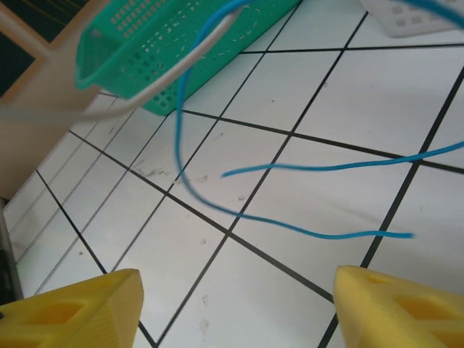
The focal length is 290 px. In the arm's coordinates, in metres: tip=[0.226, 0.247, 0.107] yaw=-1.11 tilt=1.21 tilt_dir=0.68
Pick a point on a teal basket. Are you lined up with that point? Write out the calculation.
Teal basket: pixel (135, 39)
Spot straight below the gripper: (328, 333)
Gap right in the image ≈ -0.100 m
Gap up in the image ≈ 0.253 m
Image right, in the arm's axes = (cos(yaw), sin(yaw)) = (cos(-1.11), sin(-1.11)) = (0.445, -0.896)
Image up, in the arm's axes = (-sin(yaw), cos(yaw)) = (0.896, 0.445)
Move = gap right × image right + gap up × image up = -0.100 × (0.445, -0.896) + 0.253 × (0.896, 0.445) = (0.182, 0.202) m
New position = tip + move = (0.226, 0.247) + (0.182, 0.202) = (0.408, 0.449) m
Distance to move = √(0.182² + 0.202²) = 0.272 m
Lined up (within 0.02 m)? 0.272 ≥ 0.02, so no
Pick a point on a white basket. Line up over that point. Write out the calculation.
White basket: pixel (402, 19)
Spot straight below the gripper: (328, 333)
Gap right in the image ≈ 0.110 m
Gap up in the image ≈ 0.192 m
Image right, in the arm's axes = (cos(yaw), sin(yaw)) = (cos(-1.11), sin(-1.11)) = (0.445, -0.896)
Image up, in the arm's axes = (-sin(yaw), cos(yaw)) = (0.896, 0.445)
Move = gap right × image right + gap up × image up = 0.110 × (0.445, -0.896) + 0.192 × (0.896, 0.445) = (0.221, -0.013) m
New position = tip + move = (0.226, 0.247) + (0.221, -0.013) = (0.447, 0.234) m
Distance to move = √(0.221² + (-0.013)²) = 0.221 m
Lined up before the move (within 0.02 m)? 0.221 ≥ 0.02, so no
